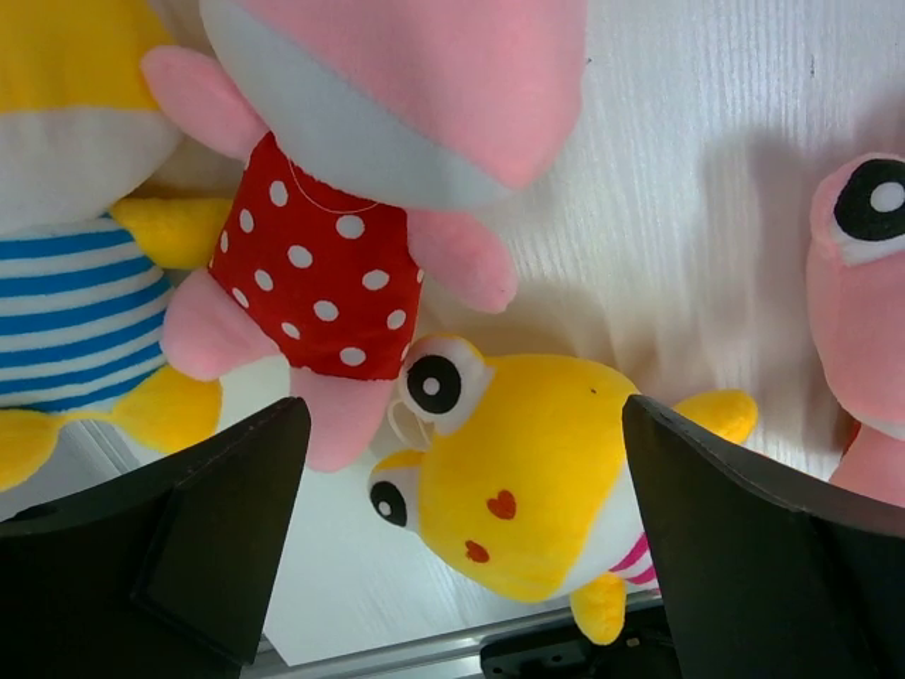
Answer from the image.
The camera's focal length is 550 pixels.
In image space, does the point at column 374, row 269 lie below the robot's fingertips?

No.

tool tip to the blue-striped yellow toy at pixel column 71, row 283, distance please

That's about 0.140 m.

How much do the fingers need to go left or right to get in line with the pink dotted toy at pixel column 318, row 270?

Something like 0.046 m left.

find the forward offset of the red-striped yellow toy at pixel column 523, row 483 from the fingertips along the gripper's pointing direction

Roughly 0.009 m ahead of the tips.

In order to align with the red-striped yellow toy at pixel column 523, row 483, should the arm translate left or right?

Right.

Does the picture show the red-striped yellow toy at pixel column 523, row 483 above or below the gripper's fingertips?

In the picture, the red-striped yellow toy at pixel column 523, row 483 is below the gripper's fingertips.

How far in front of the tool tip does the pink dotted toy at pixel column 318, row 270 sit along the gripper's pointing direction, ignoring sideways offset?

0.047 m in the pointing direction.

